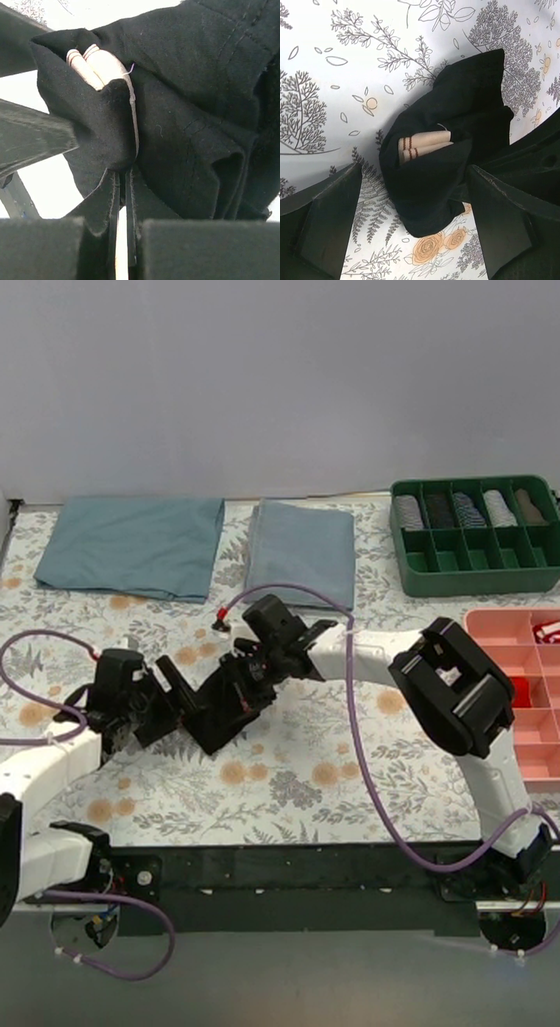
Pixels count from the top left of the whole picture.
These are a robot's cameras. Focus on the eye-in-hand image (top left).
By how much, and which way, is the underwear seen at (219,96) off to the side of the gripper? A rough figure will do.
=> 3 cm right
